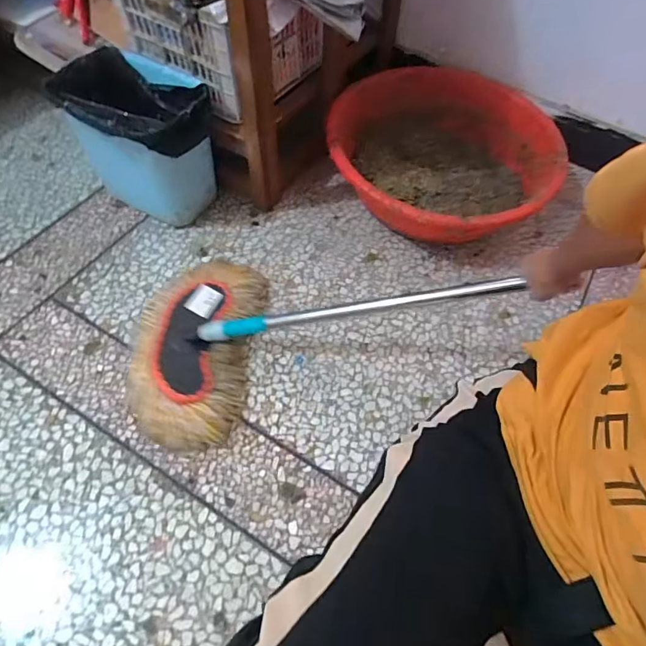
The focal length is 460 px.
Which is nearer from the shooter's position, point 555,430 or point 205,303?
point 555,430

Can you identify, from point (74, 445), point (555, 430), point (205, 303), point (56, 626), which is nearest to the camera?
point (555, 430)

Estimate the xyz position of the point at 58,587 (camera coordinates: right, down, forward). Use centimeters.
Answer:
(-36.4, 36.4, 70.1)

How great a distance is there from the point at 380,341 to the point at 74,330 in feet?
1.91

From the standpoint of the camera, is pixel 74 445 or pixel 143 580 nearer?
pixel 143 580

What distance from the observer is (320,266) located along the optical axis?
100.5 centimetres

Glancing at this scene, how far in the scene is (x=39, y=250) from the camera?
1014 mm

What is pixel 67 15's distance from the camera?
1.08m

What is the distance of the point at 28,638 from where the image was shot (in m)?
0.67

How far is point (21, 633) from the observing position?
67.5cm

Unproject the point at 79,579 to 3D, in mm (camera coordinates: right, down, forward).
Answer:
(-339, 358, 707)

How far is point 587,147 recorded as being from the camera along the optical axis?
1131 mm

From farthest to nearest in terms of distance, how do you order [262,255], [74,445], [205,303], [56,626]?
[262,255], [205,303], [74,445], [56,626]

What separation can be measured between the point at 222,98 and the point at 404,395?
0.69 meters

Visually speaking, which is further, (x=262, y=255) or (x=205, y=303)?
(x=262, y=255)

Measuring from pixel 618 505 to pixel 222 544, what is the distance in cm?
60.1

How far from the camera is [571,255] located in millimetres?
542

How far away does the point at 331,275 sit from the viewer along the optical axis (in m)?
0.99

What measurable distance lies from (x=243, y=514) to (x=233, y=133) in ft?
2.33

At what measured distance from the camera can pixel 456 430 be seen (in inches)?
17.21

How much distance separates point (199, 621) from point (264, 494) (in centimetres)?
17.7

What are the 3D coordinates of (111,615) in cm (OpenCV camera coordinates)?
(-28.4, 39.4, 68.4)

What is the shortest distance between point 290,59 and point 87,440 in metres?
0.85
